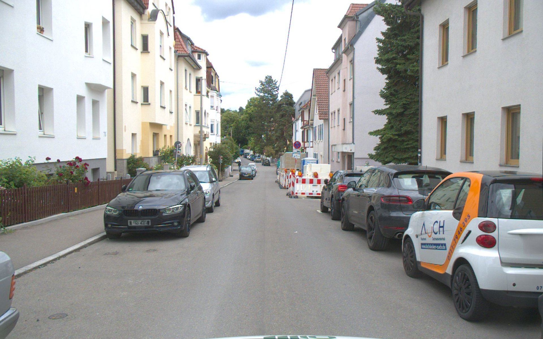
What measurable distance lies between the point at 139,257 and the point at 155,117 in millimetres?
22716

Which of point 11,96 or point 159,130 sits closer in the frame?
point 11,96

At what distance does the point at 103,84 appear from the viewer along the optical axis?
757 inches

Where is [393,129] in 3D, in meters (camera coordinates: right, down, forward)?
(5.91, -1.78, 23.03)

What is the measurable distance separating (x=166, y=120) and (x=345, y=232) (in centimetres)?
2368

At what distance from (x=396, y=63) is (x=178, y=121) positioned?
23925 millimetres

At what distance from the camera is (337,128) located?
3773cm

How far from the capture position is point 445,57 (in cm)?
1509

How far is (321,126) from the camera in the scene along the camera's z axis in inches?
1919

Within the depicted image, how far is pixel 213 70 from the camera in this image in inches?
2410

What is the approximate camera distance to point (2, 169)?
11.0 metres

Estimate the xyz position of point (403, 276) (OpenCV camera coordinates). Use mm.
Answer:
(1858, 1534, 6663)

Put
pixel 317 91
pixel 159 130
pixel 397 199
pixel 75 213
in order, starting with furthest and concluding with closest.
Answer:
pixel 317 91, pixel 159 130, pixel 75 213, pixel 397 199

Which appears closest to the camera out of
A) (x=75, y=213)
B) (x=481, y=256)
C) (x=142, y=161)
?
(x=481, y=256)

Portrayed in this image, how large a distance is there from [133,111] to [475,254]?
25.3 m

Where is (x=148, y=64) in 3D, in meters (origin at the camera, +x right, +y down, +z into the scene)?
(-8.19, -6.26, 29.37)

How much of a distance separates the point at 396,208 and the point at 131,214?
5.47 m

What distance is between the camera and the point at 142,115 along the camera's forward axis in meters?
29.4

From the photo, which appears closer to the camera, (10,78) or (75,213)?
(10,78)

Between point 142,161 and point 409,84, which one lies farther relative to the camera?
point 142,161

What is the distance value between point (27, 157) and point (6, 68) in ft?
7.76

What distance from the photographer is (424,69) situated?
1655 centimetres

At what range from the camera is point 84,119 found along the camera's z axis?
61.4 ft
